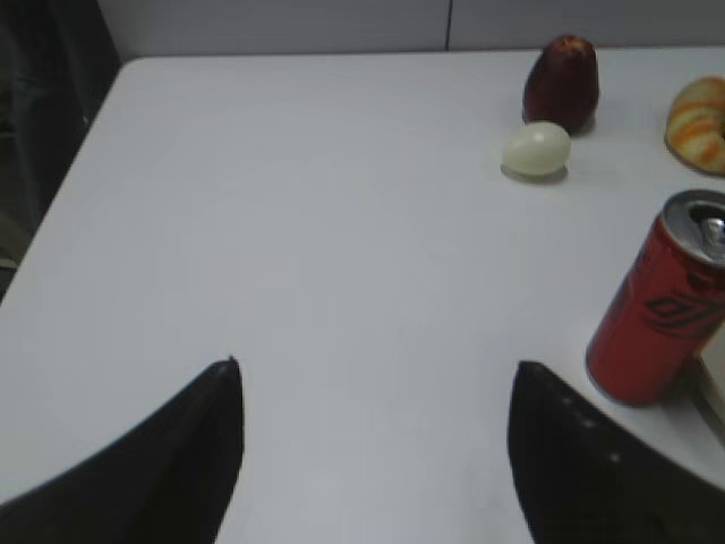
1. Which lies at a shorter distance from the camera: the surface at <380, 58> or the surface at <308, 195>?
surface at <308, 195>
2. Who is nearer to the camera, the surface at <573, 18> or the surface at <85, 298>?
surface at <85, 298>
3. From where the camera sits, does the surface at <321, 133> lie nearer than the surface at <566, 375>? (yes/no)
no
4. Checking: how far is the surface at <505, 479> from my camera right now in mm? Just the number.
333
